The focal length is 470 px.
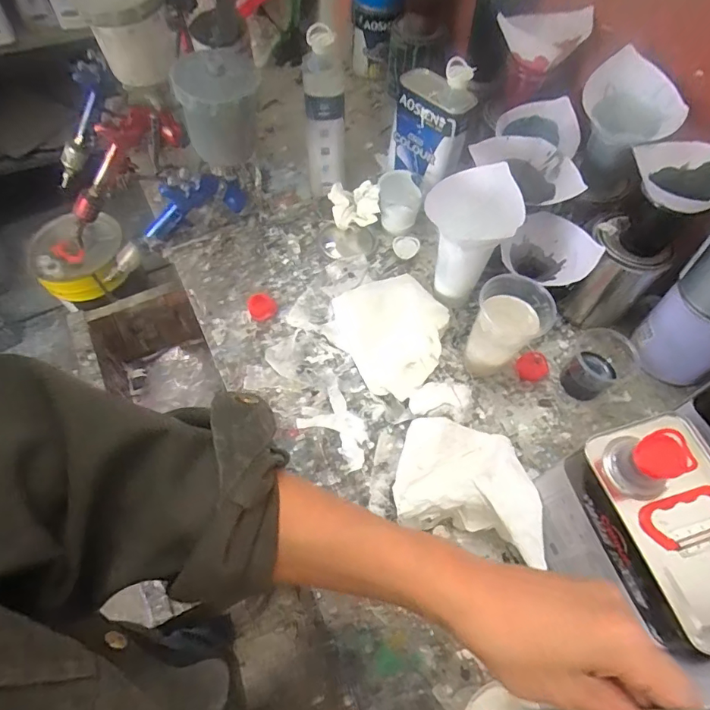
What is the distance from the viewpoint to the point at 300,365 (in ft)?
2.12

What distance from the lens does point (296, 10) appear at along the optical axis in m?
1.29

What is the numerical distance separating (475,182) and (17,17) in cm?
166.9

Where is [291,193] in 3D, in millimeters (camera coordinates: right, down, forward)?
(-112, -284, 833)

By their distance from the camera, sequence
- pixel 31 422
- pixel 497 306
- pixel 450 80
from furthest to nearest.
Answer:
1. pixel 450 80
2. pixel 497 306
3. pixel 31 422

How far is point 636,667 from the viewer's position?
22.9 cm

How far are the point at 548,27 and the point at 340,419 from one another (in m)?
0.63

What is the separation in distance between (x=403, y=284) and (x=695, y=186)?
0.37 metres

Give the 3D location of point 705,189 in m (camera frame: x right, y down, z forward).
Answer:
(0.408, -0.193, 0.550)

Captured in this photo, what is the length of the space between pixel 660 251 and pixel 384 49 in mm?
685

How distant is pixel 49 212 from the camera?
1.79 m

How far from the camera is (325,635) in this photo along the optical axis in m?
1.23

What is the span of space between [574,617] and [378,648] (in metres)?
0.31

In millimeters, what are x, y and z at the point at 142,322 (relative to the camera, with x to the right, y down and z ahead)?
(-381, -59, 848)

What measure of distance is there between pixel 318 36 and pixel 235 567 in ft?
2.42

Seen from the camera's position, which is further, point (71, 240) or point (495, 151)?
point (71, 240)

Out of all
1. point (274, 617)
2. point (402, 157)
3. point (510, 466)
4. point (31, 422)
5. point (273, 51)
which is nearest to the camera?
point (31, 422)

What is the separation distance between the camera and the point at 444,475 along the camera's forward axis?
524 mm

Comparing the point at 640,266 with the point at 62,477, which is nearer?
the point at 62,477

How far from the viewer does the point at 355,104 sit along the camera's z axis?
1020 mm

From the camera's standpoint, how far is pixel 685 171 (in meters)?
0.55

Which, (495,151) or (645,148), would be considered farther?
(495,151)

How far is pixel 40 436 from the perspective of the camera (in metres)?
0.24
